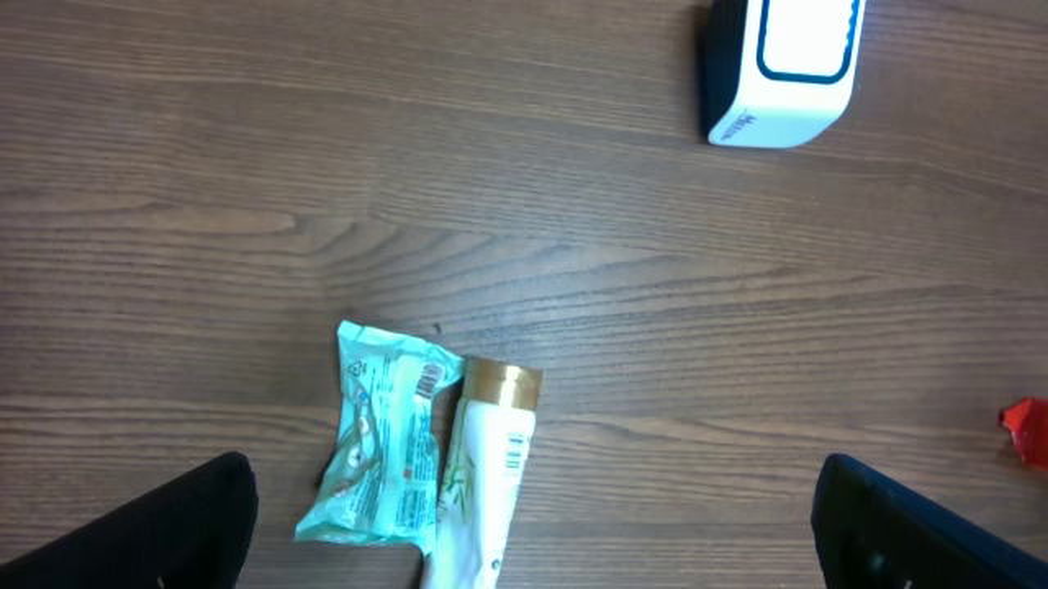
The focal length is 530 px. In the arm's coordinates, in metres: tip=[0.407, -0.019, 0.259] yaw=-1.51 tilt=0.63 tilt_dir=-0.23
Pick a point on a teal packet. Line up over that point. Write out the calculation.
Teal packet: pixel (372, 509)
Going straight down, the gripper lands at: (442, 401)
Error right in the picture ~ -0.039 m
Error up in the picture ~ -0.060 m
Picture right, in the arm's axes = (cos(yaw), sin(yaw)) = (cos(-1.51), sin(-1.51)) = (0.061, -0.998)
Picture up, in the arm's axes = (-sin(yaw), cos(yaw)) = (0.998, 0.061)
Move = error right * picture right + error up * picture up = -0.039 * (0.061, -0.998) + (-0.060) * (0.998, 0.061) = (-0.062, 0.035) m
New position = tip + move = (0.407, -0.019) + (-0.062, 0.035) = (0.345, 0.016) m
Length of the move = sqrt((-0.062)**2 + 0.035**2) = 0.071 m
Lined up before the move (within 0.02 m)? 0.071 >= 0.02, so no
